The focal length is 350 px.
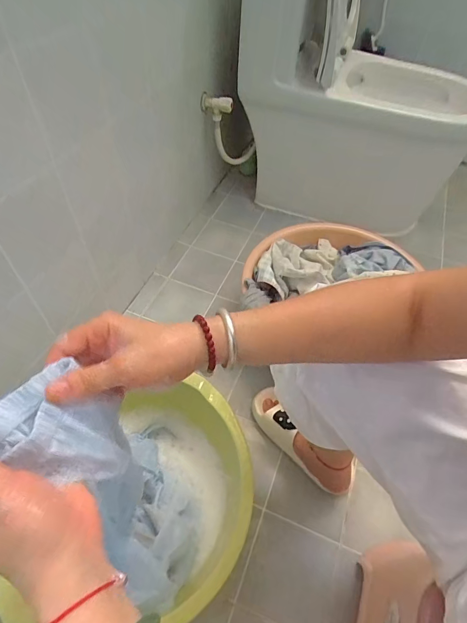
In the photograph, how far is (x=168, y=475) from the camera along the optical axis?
0.648 metres

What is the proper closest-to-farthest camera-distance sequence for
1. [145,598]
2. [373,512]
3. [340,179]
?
1. [145,598]
2. [373,512]
3. [340,179]

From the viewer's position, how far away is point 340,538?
0.666 m

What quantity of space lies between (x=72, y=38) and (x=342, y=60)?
2.726 feet

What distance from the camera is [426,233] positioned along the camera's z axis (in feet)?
4.114

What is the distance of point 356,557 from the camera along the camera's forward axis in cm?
64.5

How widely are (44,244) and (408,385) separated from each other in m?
0.637

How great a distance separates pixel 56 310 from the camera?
70.6 cm

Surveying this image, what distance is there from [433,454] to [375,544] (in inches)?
15.75

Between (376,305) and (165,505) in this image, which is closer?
(376,305)

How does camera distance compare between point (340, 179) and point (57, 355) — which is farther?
point (340, 179)

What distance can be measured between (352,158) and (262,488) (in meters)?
0.974

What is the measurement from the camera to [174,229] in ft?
3.936

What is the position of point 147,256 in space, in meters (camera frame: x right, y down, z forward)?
(-0.249, -0.159, 1.025)

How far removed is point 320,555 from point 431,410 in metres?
0.458

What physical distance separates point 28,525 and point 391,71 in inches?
59.90

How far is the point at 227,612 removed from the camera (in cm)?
59.2

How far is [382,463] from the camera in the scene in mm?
417

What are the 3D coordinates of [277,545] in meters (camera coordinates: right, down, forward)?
(0.083, 0.439, 0.662)

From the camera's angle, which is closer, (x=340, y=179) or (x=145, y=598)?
(x=145, y=598)

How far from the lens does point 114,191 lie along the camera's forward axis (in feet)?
2.633

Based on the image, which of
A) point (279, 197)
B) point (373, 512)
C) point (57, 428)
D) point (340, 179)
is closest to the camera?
point (57, 428)

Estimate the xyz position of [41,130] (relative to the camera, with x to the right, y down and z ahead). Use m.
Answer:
(-0.298, -0.279, 0.545)
